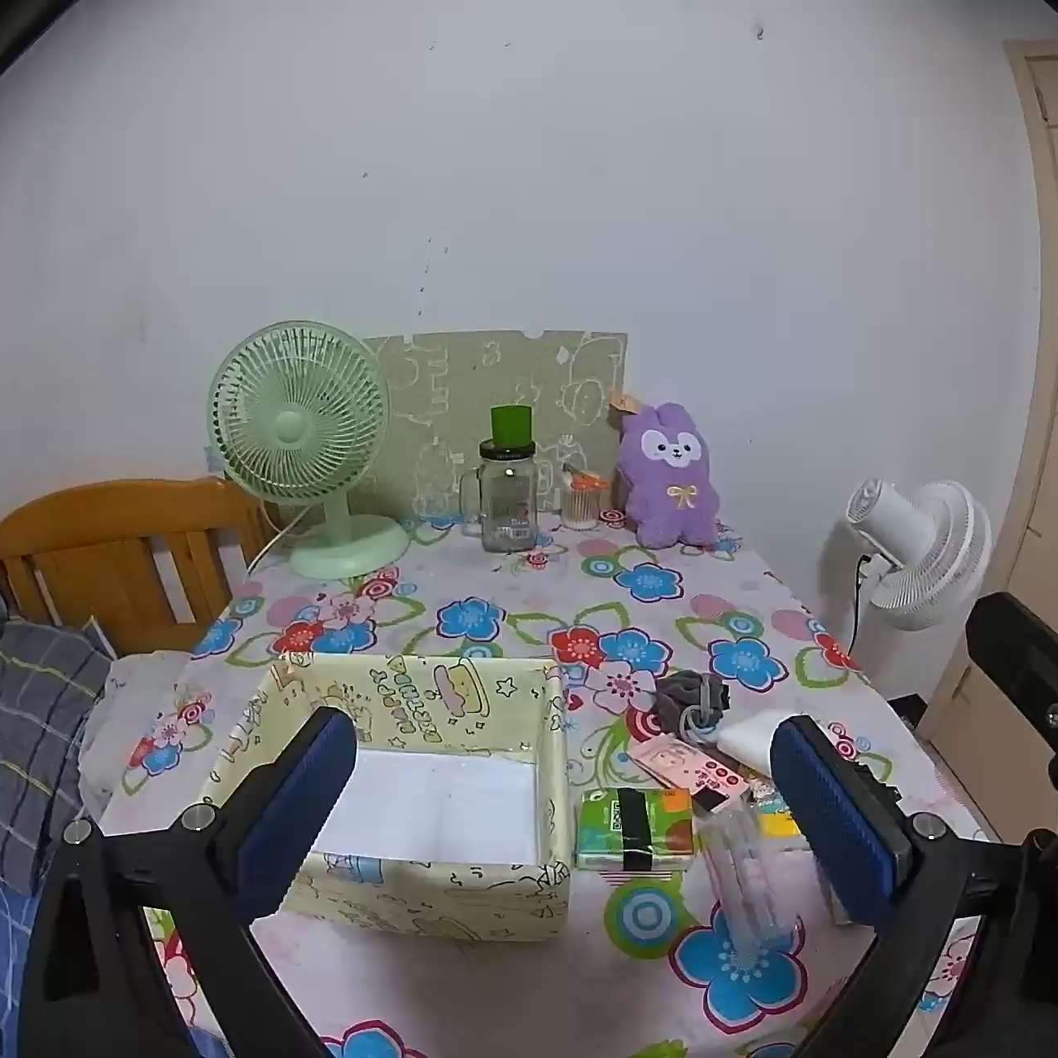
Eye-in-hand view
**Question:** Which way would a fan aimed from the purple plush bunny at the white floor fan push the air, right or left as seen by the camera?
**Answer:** right

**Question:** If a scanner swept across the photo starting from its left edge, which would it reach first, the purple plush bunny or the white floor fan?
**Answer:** the purple plush bunny

